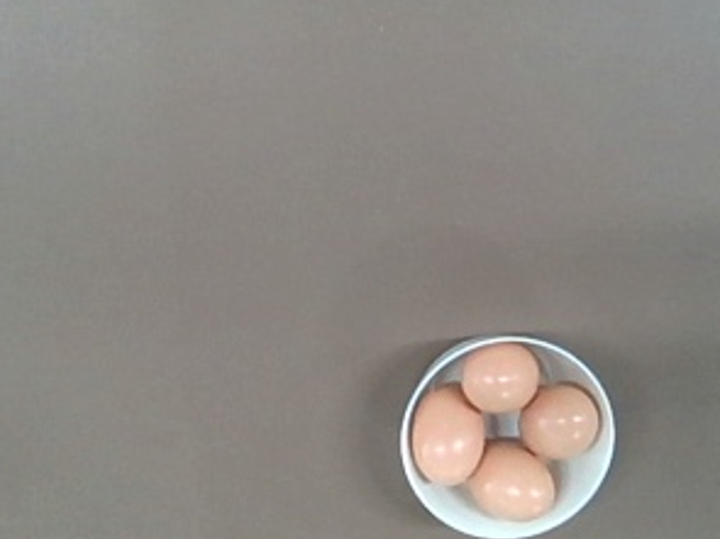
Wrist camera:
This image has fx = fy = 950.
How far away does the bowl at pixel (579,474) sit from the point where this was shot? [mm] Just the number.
528
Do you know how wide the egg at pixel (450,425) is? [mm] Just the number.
40
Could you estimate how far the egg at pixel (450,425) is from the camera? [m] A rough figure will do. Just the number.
0.52
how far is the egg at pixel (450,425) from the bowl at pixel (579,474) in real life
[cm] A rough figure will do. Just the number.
8
